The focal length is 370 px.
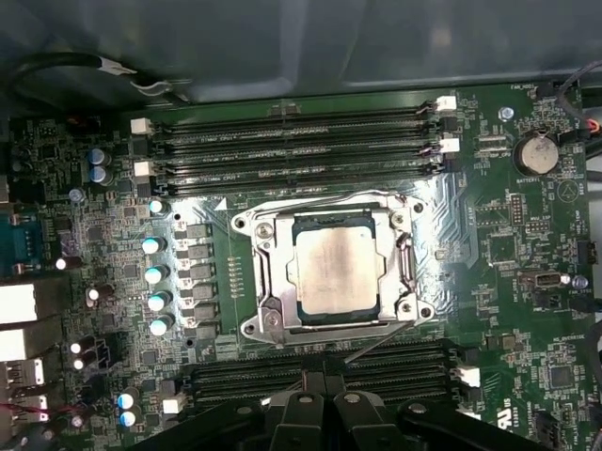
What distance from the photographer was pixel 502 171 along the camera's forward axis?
0.203 meters

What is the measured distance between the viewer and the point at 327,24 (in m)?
0.129

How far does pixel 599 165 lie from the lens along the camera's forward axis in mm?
221

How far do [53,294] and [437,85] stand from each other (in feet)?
0.730

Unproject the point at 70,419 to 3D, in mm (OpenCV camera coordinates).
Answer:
(-119, 98, 190)

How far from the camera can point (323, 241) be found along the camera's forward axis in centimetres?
19.1

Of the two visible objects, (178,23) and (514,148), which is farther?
(514,148)

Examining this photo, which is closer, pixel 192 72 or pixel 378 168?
pixel 192 72

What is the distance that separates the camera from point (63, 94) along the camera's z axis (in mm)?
166

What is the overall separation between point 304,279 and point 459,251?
87 millimetres

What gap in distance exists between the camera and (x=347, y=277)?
19.2 centimetres

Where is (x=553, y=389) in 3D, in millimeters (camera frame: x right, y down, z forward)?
(143, 89, 207)

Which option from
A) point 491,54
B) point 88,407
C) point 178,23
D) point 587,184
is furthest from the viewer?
point 587,184

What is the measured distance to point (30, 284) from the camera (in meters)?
0.164

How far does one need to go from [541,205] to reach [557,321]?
0.066 metres

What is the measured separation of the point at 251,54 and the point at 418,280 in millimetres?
139

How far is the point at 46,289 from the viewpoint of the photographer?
6.85 inches

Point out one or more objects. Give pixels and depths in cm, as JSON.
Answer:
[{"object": "socket", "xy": [279, 272], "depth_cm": 19.3}, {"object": "cpu", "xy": [336, 271], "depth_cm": 19.2}]
